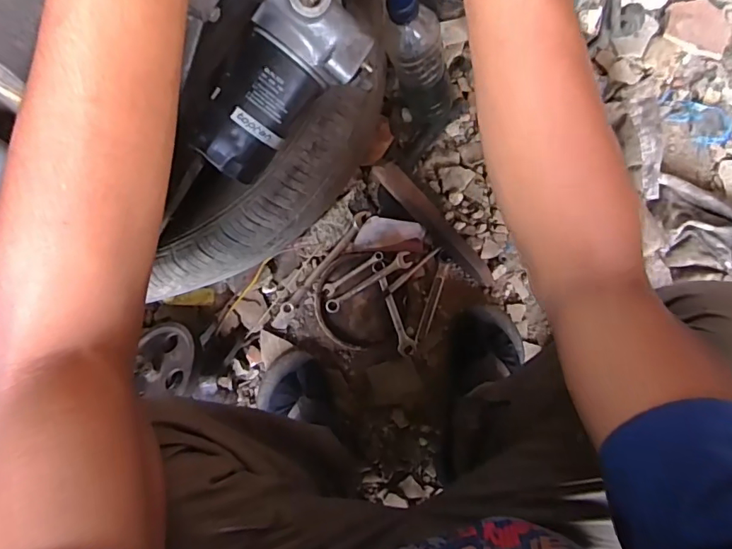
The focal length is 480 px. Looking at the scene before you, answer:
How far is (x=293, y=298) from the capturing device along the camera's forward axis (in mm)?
676

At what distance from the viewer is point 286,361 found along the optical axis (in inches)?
25.79

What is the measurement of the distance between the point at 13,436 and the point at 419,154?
0.597 metres

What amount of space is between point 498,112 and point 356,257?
409 millimetres

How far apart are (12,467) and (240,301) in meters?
0.456

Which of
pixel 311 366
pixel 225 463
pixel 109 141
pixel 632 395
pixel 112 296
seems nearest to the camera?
pixel 109 141

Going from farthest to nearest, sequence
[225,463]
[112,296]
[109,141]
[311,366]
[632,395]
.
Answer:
[311,366] > [225,463] > [632,395] > [112,296] > [109,141]

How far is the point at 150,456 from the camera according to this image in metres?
0.246

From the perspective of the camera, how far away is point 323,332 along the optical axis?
67.9 cm

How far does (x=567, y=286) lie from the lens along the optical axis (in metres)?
0.302

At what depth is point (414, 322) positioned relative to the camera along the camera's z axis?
0.693 metres

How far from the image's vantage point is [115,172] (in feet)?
0.725

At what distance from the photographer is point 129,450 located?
0.756 ft

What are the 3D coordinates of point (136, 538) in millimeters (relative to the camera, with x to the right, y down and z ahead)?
(-103, 118, 213)

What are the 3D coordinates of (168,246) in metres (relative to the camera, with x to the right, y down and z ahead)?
(-0.217, -0.031, 0.521)

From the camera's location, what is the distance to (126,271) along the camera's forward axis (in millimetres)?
245

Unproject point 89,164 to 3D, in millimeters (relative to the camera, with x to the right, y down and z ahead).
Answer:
(-124, -49, 212)

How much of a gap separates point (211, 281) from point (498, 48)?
410 mm

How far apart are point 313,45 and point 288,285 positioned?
0.359 meters

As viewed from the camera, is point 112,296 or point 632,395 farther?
point 632,395

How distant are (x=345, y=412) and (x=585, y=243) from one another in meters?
0.463

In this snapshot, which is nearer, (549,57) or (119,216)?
(119,216)

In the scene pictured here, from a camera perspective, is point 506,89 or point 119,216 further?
point 506,89
